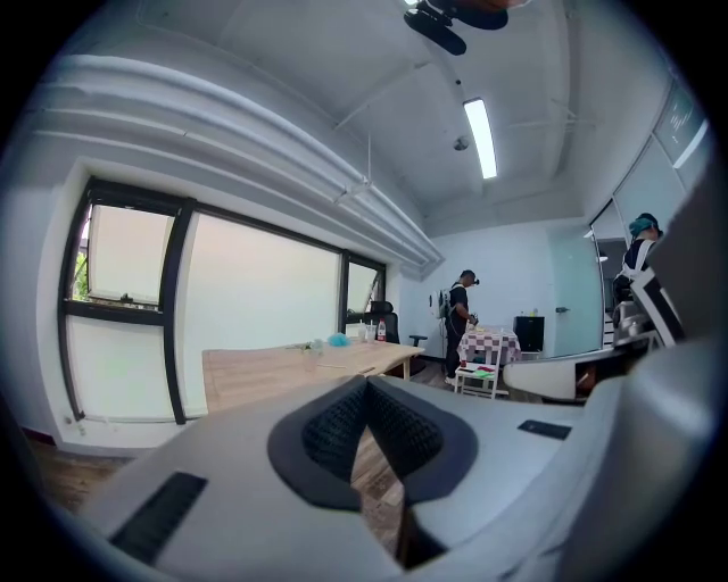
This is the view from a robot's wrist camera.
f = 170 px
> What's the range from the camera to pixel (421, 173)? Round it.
Approximately 8 ft.
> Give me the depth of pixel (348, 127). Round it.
Approximately 5 ft.
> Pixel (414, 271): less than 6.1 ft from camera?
No.
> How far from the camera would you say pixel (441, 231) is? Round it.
Approximately 11 ft.
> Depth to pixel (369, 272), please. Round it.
Approximately 9 ft.
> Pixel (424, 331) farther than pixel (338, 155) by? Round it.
Approximately 5 ft.
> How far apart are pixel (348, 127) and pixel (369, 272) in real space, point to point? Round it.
Approximately 7 ft.
